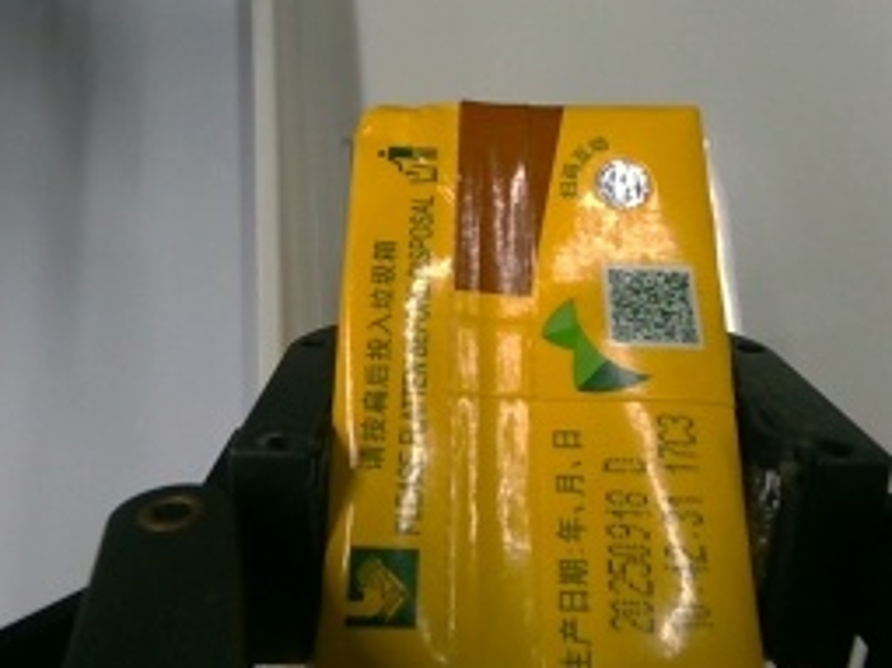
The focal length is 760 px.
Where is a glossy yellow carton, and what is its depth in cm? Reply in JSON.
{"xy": [536, 575], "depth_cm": 7.2}
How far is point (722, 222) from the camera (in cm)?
19.5
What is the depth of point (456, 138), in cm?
8.9
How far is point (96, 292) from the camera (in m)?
0.203
